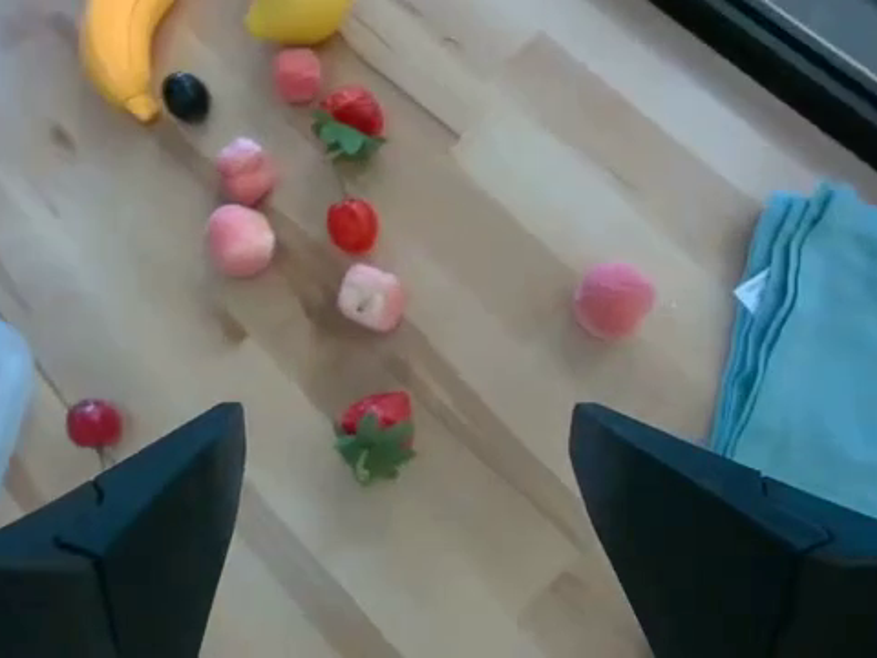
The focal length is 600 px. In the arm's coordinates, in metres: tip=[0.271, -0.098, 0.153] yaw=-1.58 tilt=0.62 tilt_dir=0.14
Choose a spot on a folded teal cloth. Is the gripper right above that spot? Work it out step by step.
Folded teal cloth: at (857, 348)
Spot straight below the gripper: (429, 459)
Offset right in the picture ≈ 0.186 m
Offset up in the picture ≈ 0.047 m
Picture right, in the arm's axes = (cos(yaw), sin(yaw)) = (cos(-1.58), sin(-1.58)) = (-0.009, -1.000)
Picture up, in the arm's axes = (-sin(yaw), cos(yaw)) = (1.000, -0.009)
Move = offset right * picture right + offset up * picture up = 0.186 * (-0.009, -1.000) + 0.047 * (1.000, -0.009) = (0.045, -0.186) m
Target = tip + move = (0.271, -0.098) + (0.045, -0.186) = (0.316, -0.284) m
Distance to move = sqrt(0.045^2 + (-0.186)^2) = 0.191 m
Lined up (within 0.02 m)? 0.191 >= 0.02, so no
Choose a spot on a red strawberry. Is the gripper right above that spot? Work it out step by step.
Red strawberry: at (375, 434)
Spot straight below the gripper: (429, 459)
Offset right in the picture ≈ -0.022 m
Offset up in the picture ≈ 0.010 m
Picture right, in the arm's axes = (cos(yaw), sin(yaw)) = (cos(-1.58), sin(-1.58)) = (-0.009, -1.000)
Picture up, in the arm's axes = (-sin(yaw), cos(yaw)) = (1.000, -0.009)
Move = offset right * picture right + offset up * picture up = -0.022 * (-0.009, -1.000) + 0.010 * (1.000, -0.009) = (0.010, 0.022) m
Target = tip + move = (0.271, -0.098) + (0.010, 0.022) = (0.281, -0.076) m
Distance to move = sqrt(0.010^2 + 0.022^2) = 0.024 m
Lined up (within 0.02 m)? 0.024 >= 0.02, so no
